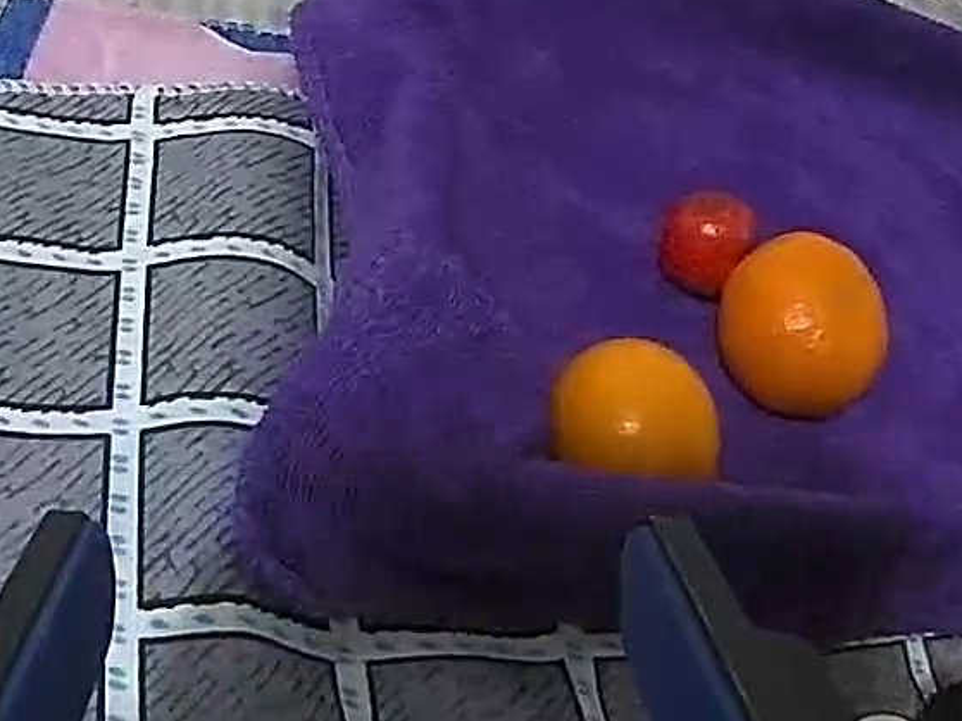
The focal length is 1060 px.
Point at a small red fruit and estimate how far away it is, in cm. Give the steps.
Location: (705, 242)
Endpoints: (670, 282), (731, 197)
Apparent span = sqrt((731 - 670)^2 + (282 - 197)^2) = 105 px
Actual span: about 2.5 cm
Distance = focal length * actual span / apparent span = 1060 * 2.5 / 105 = 25.2 cm
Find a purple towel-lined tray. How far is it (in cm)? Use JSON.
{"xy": [730, 100], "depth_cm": 31.6}
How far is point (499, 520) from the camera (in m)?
0.157
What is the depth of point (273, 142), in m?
0.239
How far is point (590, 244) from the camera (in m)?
0.246
